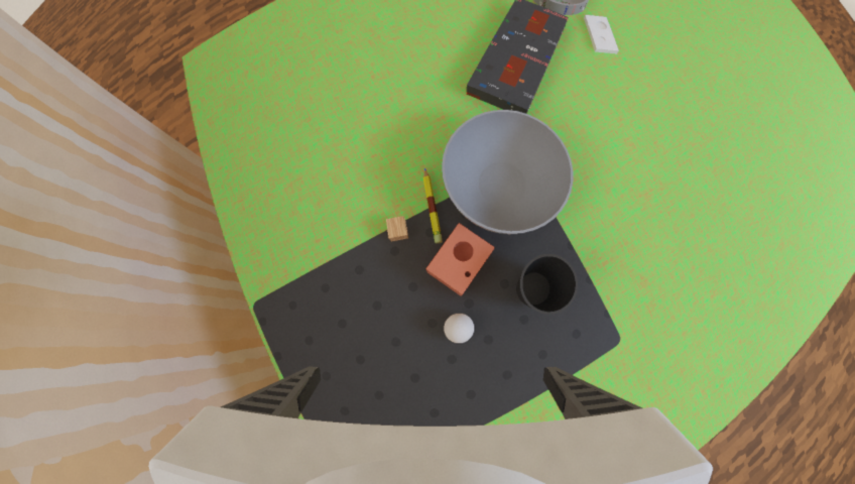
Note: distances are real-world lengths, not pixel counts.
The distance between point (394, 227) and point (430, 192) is 0.074 m.
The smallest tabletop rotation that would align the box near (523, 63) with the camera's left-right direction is 64°.
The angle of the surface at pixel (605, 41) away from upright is 86°.
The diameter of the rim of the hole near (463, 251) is 0.027 m.
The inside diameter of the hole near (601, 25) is 0.023 m.
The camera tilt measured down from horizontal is 79°.
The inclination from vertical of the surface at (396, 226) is 90°.
